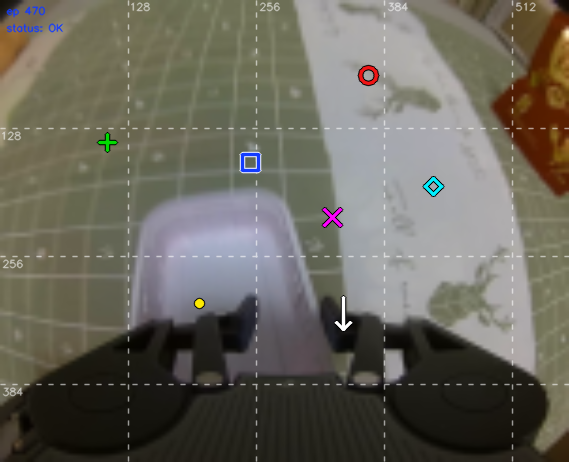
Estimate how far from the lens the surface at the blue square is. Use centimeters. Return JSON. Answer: {"answer_cm": 26}
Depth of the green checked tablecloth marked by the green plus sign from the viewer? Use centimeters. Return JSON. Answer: {"answer_cm": 24}
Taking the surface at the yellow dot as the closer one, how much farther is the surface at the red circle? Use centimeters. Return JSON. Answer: {"answer_cm": 14}
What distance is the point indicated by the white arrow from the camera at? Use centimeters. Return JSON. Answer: {"answer_cm": 10}
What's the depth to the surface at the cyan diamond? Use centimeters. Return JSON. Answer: {"answer_cm": 28}
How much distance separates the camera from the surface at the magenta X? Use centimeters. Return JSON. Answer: {"answer_cm": 26}
